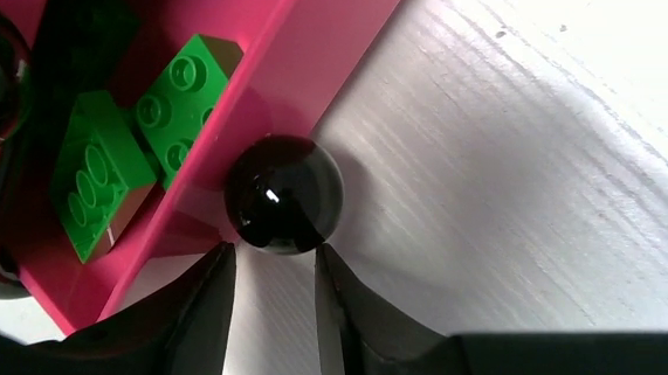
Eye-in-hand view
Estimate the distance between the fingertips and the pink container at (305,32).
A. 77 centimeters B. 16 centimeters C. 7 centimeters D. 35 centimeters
C
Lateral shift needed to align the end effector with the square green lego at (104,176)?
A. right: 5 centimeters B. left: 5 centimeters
B
